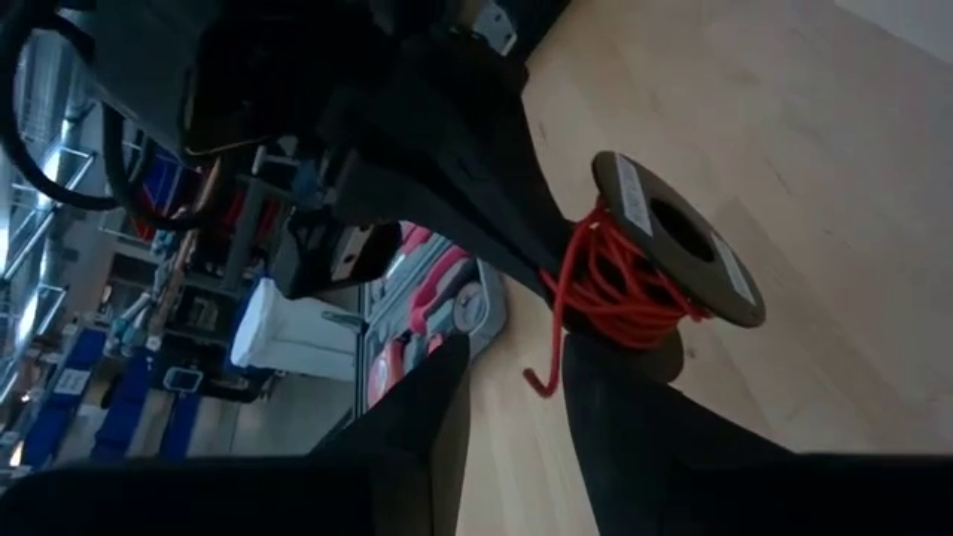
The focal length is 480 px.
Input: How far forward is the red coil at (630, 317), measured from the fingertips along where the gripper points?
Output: Approx. 2.7 cm.
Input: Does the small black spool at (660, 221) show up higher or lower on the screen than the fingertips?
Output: The small black spool at (660, 221) is higher in the photo.
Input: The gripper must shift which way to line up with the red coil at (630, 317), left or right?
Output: Right, as far as I can tell.
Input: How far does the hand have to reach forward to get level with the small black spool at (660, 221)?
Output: 4.5 cm from the fingertips.
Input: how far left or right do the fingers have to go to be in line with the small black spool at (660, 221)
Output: Approximately 4.4 cm to the right.
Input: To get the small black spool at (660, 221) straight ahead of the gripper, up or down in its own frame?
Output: Shift up.
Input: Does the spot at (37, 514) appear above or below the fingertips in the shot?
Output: In the shot, the spot at (37, 514) is below the fingertips.
